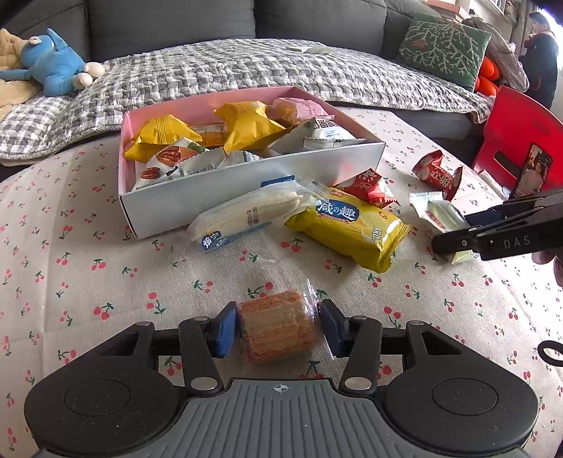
The yellow biscuit pack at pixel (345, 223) stays where it is. Does the green cushion at pixel (440, 47) need to move up or down in the image to get there?
A. up
B. down
Answer: B
Relative to the yellow biscuit pack, is the pink-lined box at pixel (161, 207) on the left or the right in the image?
A. right
B. left
Answer: B
Pick up or down. In the frame, which way is the pink-lined box at pixel (161, 207) from the green cushion at pixel (440, 47)?
A. up
B. down
Answer: B
Toward the pink-lined box at pixel (161, 207): does the green cushion at pixel (440, 47) go closer to the camera or farther from the camera?
A. farther
B. closer
Answer: B
